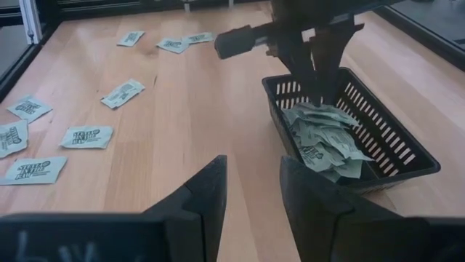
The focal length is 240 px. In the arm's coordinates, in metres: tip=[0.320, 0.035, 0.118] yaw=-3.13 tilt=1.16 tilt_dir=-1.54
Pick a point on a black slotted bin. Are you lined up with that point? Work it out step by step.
Black slotted bin: at (404, 162)
Where the gripper would land, going straight down: (253, 260)
Offset right in the image ≈ 0.147 m
Offset up in the image ≈ 0.071 m
Image right, in the arm's axes = (cos(yaw), sin(yaw)) = (cos(-3.13), sin(-3.13)) = (-1.000, -0.012)
Image up, in the arm's axes = (-sin(yaw), cos(yaw)) = (0.012, -1.000)
Move = offset right * image right + offset up * image up = 0.147 * (-1.000, -0.012) + 0.071 * (0.012, -1.000) = (-0.146, -0.073) m
Goal = tip + move = (0.320, 0.035) + (-0.146, -0.073) = (0.174, -0.038) m
Distance to move = sqrt((-0.146)^2 + (-0.073)^2) = 0.163 m
Lined up (within 0.02 m)? 0.163 >= 0.02, so no
